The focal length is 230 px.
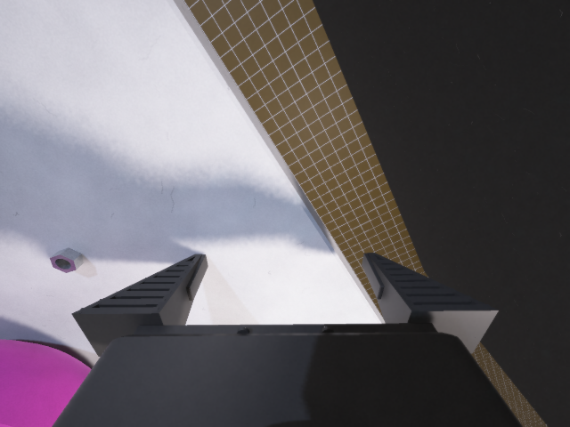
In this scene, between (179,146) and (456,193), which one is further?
(456,193)

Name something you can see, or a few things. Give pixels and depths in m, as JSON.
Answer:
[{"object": "nut", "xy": [69, 256], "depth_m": 0.137}, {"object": "bowl", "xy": [36, 383], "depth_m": 0.140}]

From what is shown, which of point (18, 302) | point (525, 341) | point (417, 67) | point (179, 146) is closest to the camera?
point (179, 146)

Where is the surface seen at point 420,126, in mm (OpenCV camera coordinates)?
(280, -179, 477)

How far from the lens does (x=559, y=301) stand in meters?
0.354

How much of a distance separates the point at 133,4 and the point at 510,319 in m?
0.826

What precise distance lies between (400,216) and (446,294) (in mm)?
1086

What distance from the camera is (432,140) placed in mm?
463

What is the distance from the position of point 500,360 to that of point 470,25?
3.431 ft

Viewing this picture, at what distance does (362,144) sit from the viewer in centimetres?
91.4

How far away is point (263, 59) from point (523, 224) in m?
0.795

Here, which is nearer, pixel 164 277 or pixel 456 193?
pixel 164 277

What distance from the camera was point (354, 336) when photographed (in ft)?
0.289

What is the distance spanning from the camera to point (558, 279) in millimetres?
332

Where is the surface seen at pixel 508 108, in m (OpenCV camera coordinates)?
(0.256, -0.120, 0.265)

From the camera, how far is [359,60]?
1.955 feet

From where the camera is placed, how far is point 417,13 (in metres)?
0.322

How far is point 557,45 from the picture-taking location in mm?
192
